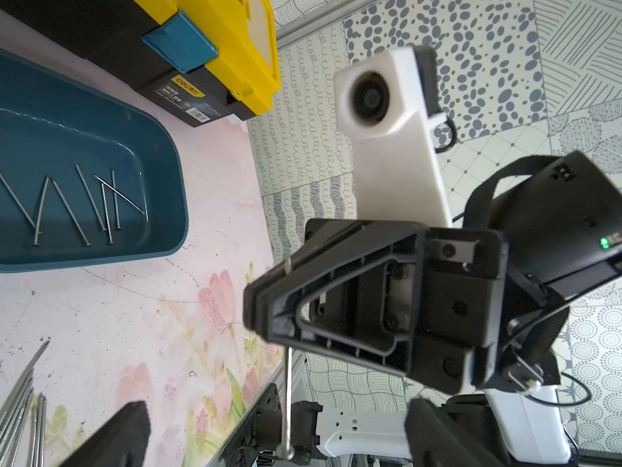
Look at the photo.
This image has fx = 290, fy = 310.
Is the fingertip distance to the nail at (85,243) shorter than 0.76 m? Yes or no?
yes
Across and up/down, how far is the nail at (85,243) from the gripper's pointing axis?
0.215 m left, 0.052 m down
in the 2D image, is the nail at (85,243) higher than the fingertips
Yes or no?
yes
